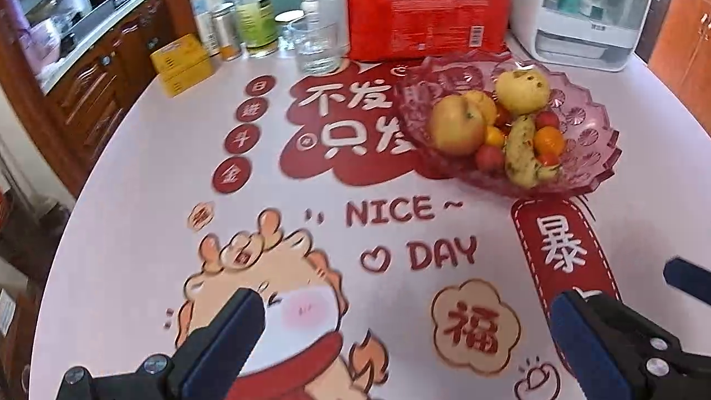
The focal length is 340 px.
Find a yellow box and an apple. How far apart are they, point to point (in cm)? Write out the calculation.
Yellow box: at (182, 54), depth: about 53.0 cm
Apple: at (455, 128), depth: about 34.7 cm
Gap in the image plane: about 53.7 cm
Depth gap = 53.0 - 34.7 = 18.3 cm
Straight-line distance = sqrt(gap in the image plane^2 + depth gap^2) = sqrt(53.7^2 + 18.3^2) = 56.7 cm
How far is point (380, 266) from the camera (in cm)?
32.1
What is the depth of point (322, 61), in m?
0.528
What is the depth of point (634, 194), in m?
0.383
